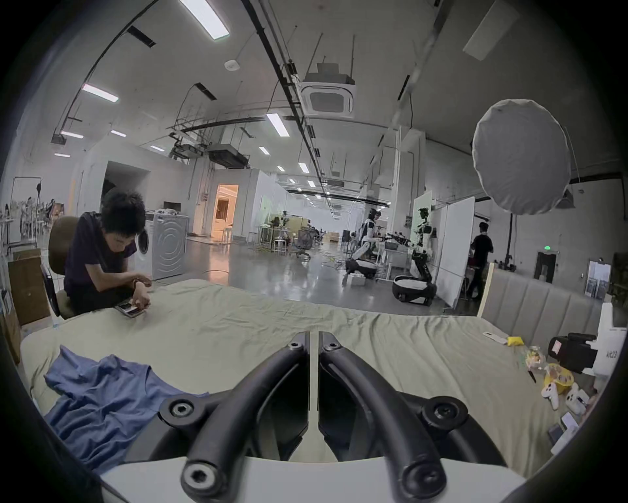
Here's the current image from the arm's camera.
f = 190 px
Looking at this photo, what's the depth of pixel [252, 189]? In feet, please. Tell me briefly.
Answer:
Estimated at 22.0 feet.
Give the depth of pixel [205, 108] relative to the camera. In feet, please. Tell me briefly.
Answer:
I'd say 13.0 feet.
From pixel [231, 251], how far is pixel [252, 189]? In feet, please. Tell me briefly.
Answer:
Approximately 9.7 feet.
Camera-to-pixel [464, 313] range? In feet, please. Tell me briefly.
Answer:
That's 7.4 feet.
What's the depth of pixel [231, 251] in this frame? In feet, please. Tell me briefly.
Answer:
About 16.4 feet.
